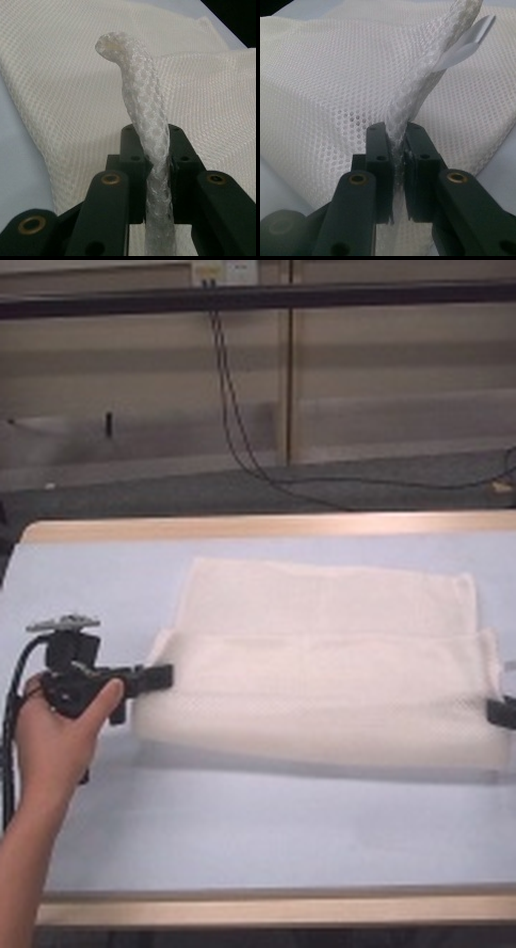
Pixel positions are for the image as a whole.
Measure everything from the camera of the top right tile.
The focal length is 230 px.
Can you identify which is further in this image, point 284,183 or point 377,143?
point 284,183

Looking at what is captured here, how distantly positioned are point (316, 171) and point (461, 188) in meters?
0.11

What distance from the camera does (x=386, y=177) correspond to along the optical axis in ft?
0.26

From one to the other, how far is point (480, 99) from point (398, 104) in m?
0.12

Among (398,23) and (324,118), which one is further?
(398,23)

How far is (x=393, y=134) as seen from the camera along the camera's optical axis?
0.11 meters

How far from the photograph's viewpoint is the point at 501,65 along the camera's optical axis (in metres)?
0.23

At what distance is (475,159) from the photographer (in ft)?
0.57

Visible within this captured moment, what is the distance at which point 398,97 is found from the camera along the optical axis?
0.12m

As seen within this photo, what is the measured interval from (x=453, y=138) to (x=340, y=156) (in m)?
0.10

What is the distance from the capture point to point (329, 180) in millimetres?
136

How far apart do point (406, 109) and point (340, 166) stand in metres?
0.05

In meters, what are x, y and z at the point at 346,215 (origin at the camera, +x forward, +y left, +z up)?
(0.055, 0.010, -0.021)

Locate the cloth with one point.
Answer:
[308, 89]

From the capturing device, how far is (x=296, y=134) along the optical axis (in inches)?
6.66

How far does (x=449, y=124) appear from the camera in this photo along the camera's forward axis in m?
0.20

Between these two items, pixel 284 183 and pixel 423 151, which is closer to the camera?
pixel 423 151

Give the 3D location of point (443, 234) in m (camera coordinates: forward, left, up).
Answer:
(0.070, -0.017, -0.032)
